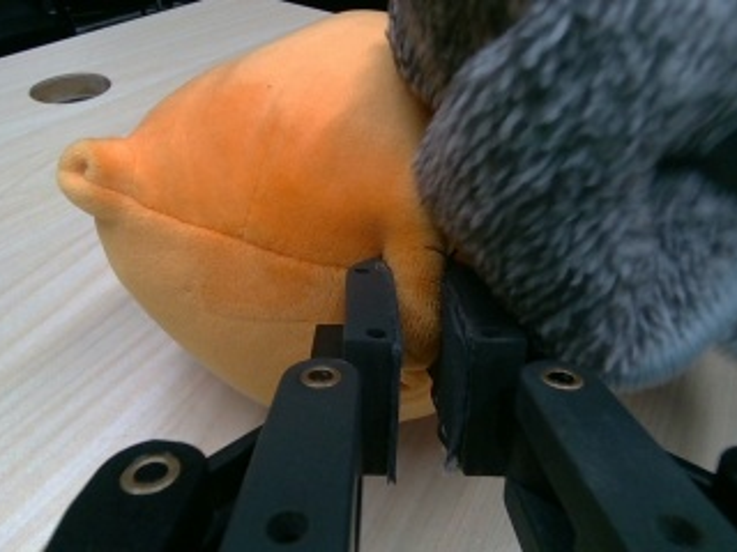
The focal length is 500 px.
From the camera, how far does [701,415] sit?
17.2 cm

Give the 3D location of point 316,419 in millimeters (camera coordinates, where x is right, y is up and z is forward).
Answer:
(-6, -18, 62)

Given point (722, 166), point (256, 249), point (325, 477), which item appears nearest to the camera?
point (325, 477)

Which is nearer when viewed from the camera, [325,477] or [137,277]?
[325,477]

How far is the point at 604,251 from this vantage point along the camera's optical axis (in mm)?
87

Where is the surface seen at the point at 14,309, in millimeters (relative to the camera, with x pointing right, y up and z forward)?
(-135, -13, 190)

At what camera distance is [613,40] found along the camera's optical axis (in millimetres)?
76

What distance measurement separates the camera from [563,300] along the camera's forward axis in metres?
0.092

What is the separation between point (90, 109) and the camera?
0.313m

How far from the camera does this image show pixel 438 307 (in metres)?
0.094

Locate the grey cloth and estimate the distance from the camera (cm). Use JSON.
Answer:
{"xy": [595, 196], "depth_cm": 8.4}

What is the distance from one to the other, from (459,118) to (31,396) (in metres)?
0.163

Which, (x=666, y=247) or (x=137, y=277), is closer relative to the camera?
(x=666, y=247)

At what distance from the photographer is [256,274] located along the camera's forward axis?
0.107m

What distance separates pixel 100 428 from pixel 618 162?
0.161m

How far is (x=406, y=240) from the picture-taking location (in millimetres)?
96

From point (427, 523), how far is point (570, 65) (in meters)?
0.123
